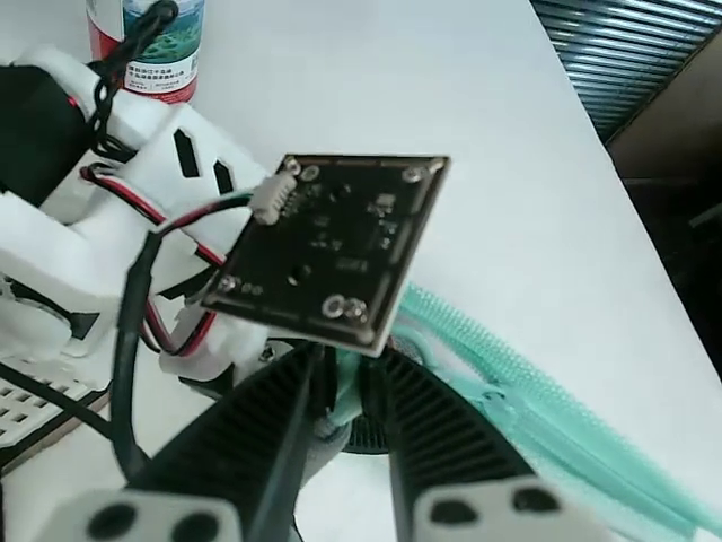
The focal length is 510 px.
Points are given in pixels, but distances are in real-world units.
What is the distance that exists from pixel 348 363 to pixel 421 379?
22 mm

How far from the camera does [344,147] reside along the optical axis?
400mm

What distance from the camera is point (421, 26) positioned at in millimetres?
473

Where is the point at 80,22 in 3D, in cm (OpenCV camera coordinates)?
(-21.8, -18.6, 38.0)

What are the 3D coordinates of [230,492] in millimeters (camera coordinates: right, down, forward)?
(-23, 35, 82)

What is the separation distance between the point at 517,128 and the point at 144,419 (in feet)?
1.244

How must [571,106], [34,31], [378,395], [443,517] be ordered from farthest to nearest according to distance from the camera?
[571,106] > [34,31] > [378,395] > [443,517]

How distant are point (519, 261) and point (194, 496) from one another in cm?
36.0

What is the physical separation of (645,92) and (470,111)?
86.2 cm

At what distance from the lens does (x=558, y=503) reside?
0.080m

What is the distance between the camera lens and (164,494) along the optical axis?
0.079m

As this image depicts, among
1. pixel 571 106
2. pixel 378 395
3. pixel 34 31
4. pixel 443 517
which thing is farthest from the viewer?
pixel 571 106

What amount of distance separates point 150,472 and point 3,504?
0.239 metres

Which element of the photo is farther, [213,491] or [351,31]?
[351,31]

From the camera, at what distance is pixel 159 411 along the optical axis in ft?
0.945

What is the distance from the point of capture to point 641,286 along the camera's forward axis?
1.442 ft

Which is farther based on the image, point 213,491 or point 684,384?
point 684,384

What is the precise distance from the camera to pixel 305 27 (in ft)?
1.400

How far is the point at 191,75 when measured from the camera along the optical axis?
1.179 ft

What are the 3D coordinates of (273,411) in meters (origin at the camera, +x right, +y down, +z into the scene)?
(-0.020, 0.028, 0.102)

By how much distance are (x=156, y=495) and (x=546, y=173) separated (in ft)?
1.435

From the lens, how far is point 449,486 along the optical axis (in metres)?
0.084

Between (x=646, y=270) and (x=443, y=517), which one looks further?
(x=646, y=270)
